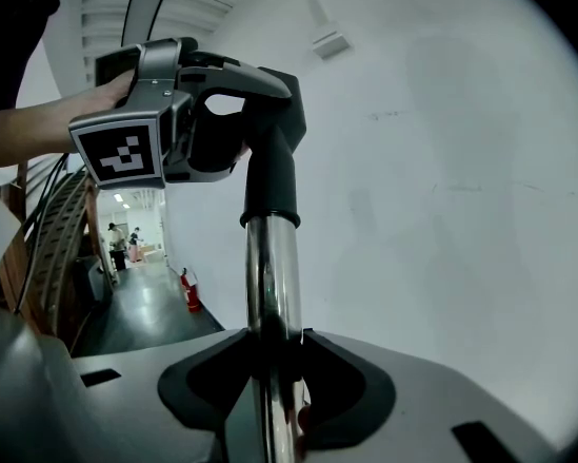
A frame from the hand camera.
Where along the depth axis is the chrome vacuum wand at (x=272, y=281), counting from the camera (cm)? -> 9.2 cm
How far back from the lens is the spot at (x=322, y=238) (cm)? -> 39.6 cm
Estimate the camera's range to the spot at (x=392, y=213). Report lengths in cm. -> 28.3 cm
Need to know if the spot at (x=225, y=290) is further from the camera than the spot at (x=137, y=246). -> no
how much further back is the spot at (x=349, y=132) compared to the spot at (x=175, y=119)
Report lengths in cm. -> 23.6 cm
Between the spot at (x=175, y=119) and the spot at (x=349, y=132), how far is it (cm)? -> 34.5 cm
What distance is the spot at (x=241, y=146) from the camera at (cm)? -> 14.3 cm
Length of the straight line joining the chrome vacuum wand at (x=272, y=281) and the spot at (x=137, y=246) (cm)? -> 506.6 cm
